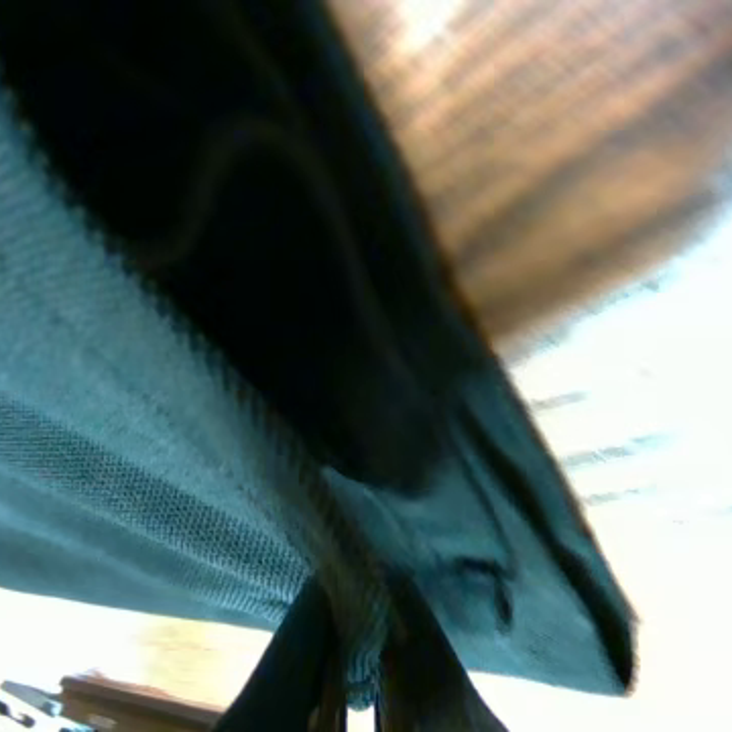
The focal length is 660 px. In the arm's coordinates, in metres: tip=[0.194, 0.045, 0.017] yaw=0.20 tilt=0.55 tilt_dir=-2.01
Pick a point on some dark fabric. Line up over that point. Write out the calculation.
Dark fabric: pixel (108, 369)
Going straight down, the gripper lands at: (402, 485)
Gap right in the picture ≈ -0.052 m
Gap up in the picture ≈ 0.010 m
Picture right, in the arm's axes = (cos(yaw), sin(yaw)) = (cos(0.20), sin(0.20)) = (0.980, 0.199)
Picture up, in the arm's axes = (-sin(yaw), cos(yaw)) = (-0.199, 0.980)
Move = gap right × picture right + gap up × picture up = -0.052 × (0.980, 0.199) + 0.010 × (-0.199, 0.980) = (-0.053, -0.001) m
Target = tip + move = (0.194, 0.045) + (-0.053, -0.001) = (0.141, 0.044) m
Distance to move = √((-0.053)² + (-0.001)²) = 0.053 m
Lined up before the move (within 0.02 m)? 0.053 ≥ 0.02, so no
